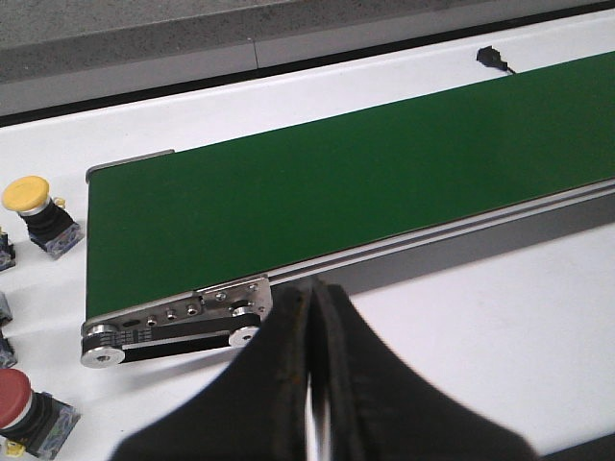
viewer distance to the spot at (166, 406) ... 35.3 centimeters
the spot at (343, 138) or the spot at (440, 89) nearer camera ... The spot at (343, 138)
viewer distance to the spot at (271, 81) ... 60.8 centimeters
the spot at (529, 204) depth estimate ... 37.4 centimeters
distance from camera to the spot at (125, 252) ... 36.1 centimeters
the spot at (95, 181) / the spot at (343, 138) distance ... 22.0 centimeters
